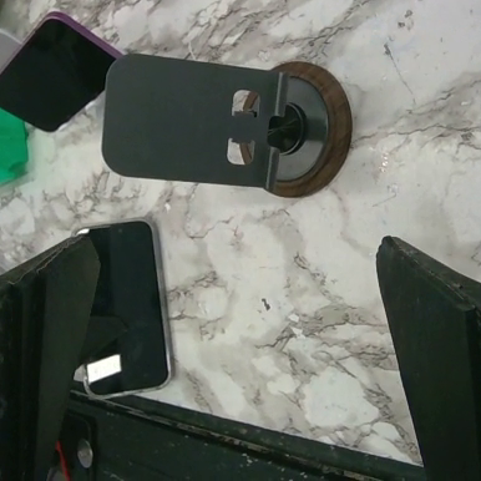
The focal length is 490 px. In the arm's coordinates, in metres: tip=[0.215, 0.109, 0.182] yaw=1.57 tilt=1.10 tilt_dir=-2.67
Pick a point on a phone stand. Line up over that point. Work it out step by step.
Phone stand: pixel (226, 121)
Where the gripper would land: (446, 226)
Offset right in the picture ≈ -0.092 m
Offset up in the picture ≈ 0.062 m
Picture right, in the arm's axes = (cos(yaw), sin(yaw)) = (cos(1.57), sin(1.57)) = (0.001, 1.000)
Picture up, in the arm's axes = (-sin(yaw), cos(yaw)) = (-1.000, 0.001)
Move = offset right × picture right + offset up × picture up = -0.092 × (0.001, 1.000) + 0.062 × (-1.000, 0.001) = (-0.062, -0.092) m
Target = tip + move = (0.215, 0.109) + (-0.062, -0.092) = (0.153, 0.017) m
Length of the move = √((-0.062)² + (-0.092)²) = 0.111 m
Lined up before moving (within 0.02 m)? 0.111 ≥ 0.02, so no
